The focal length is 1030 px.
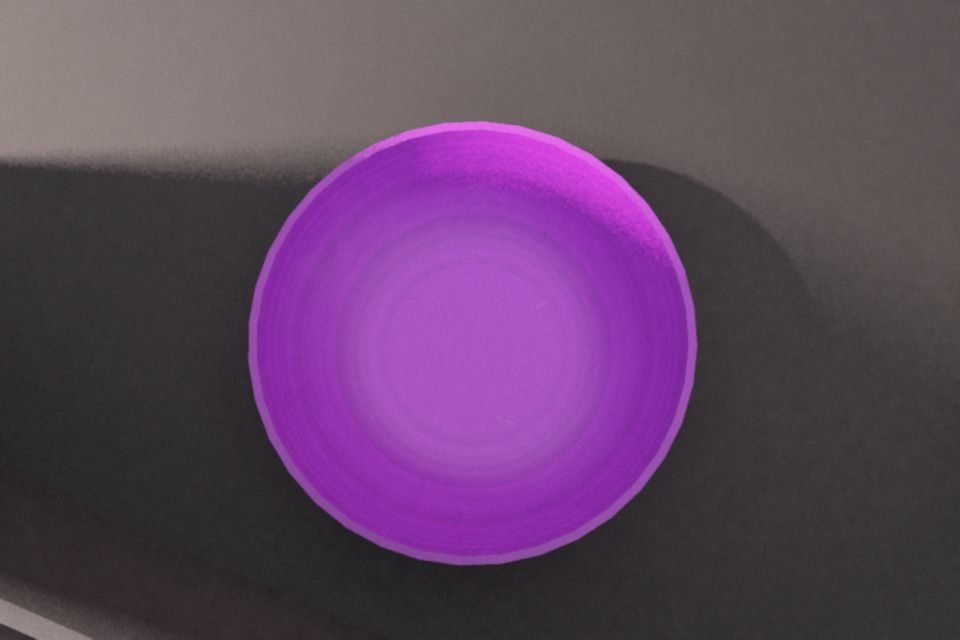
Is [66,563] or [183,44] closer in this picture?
[66,563]

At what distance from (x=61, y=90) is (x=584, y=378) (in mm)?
249

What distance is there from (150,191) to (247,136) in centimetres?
4.6

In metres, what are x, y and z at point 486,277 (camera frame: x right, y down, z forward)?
(0.003, -0.017, 0.415)

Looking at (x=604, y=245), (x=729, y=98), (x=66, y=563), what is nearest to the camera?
(x=66, y=563)

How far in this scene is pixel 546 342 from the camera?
41.0cm

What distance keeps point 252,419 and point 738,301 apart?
0.20m

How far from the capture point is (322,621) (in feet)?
1.22

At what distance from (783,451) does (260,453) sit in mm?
205

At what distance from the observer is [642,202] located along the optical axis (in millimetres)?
381

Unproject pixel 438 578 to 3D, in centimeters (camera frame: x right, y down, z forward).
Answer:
(-1.6, 10.0, 39.8)

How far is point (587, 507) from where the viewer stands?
14.60 inches

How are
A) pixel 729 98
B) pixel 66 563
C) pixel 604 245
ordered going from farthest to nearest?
pixel 729 98 > pixel 604 245 > pixel 66 563

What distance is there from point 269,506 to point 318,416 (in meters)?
0.04

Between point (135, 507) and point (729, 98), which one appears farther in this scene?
point (729, 98)

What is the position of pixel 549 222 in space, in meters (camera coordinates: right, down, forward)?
(0.027, -0.038, 0.408)

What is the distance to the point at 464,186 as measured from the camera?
16.01 inches

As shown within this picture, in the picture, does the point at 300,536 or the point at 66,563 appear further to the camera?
the point at 300,536

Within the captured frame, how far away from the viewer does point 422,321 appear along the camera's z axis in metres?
0.41

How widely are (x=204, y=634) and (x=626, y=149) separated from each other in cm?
25.4

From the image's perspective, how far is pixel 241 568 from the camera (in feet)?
1.31

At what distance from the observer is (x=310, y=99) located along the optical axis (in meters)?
0.43

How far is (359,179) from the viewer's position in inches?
15.42
